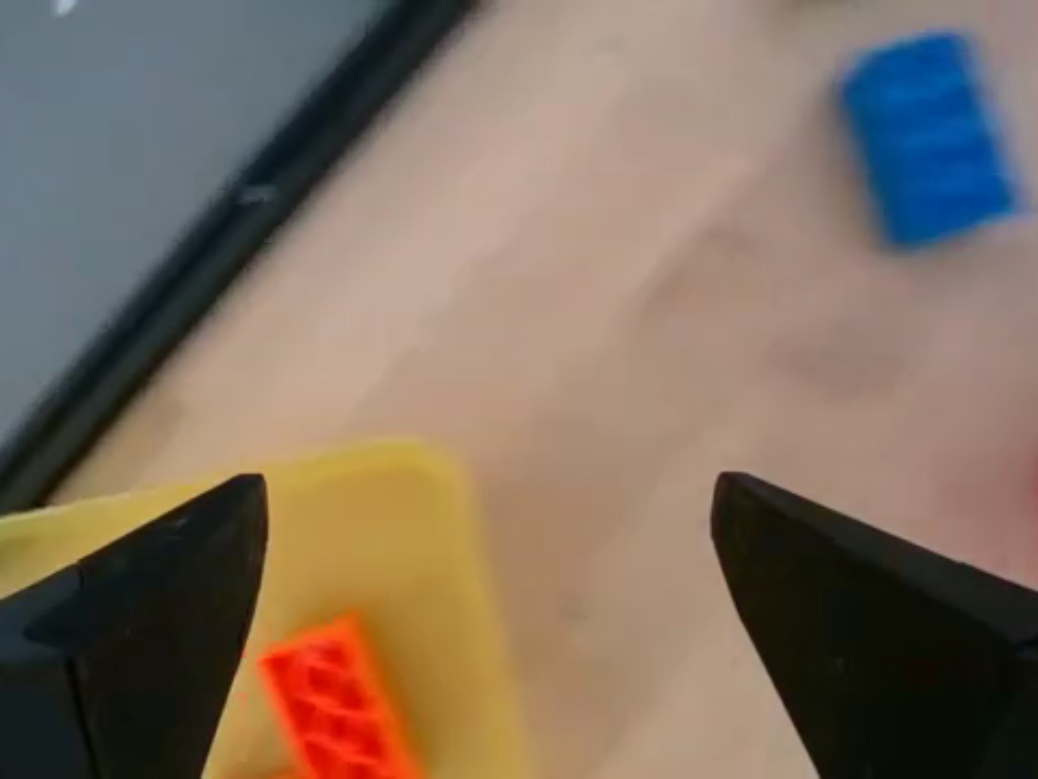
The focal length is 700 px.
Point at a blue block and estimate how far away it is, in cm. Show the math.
Position in the image: (917, 109)
Edges: (896, 44), (959, 235)
Span in pixels = √((959 - 896)² + (235 - 44)²) = 201 px
Actual span ≈ 6.3 cm
Distance from the camera = focal length × actual span / span in pixels = 700 × 6.3 / 201 = 21.9 cm
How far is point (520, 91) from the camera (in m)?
0.249
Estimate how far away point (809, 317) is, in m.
0.233
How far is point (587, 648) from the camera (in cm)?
23.3
